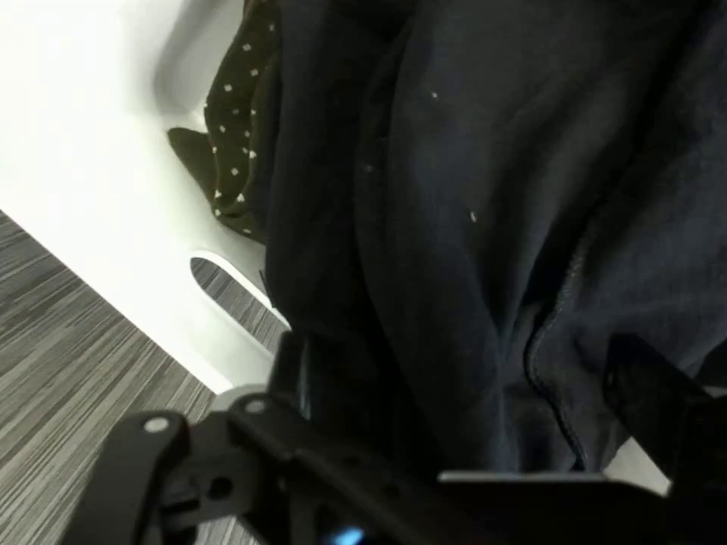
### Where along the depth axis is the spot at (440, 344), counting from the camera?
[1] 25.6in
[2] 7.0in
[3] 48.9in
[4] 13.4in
2

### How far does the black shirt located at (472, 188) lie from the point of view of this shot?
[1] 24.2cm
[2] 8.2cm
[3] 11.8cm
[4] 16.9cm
4

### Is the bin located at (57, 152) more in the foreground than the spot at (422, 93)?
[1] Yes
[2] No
2

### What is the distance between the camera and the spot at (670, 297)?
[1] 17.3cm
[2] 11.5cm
1

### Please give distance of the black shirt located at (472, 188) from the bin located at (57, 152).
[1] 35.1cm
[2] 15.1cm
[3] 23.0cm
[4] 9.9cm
2

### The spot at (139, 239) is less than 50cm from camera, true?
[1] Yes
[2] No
1

